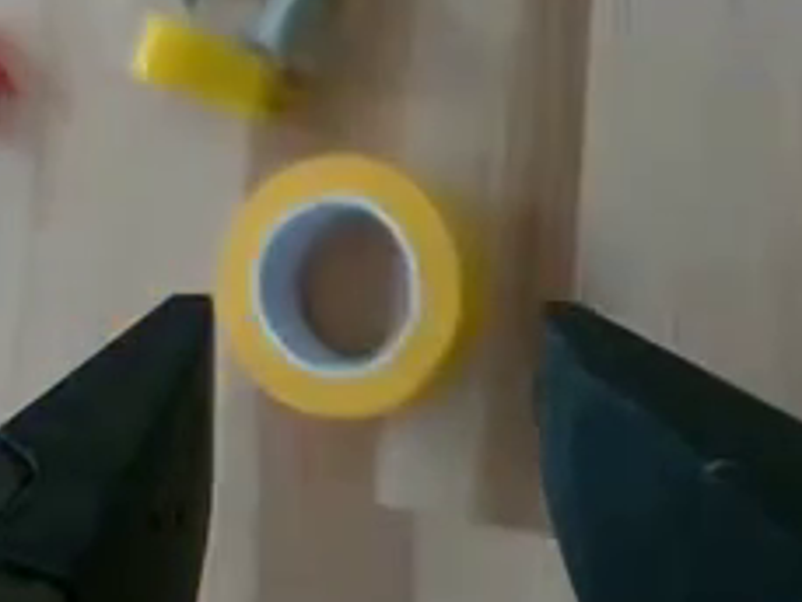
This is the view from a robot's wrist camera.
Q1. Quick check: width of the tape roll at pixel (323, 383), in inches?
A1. approximately 2.5 in

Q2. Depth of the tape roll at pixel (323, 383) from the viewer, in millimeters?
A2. approximately 264 mm

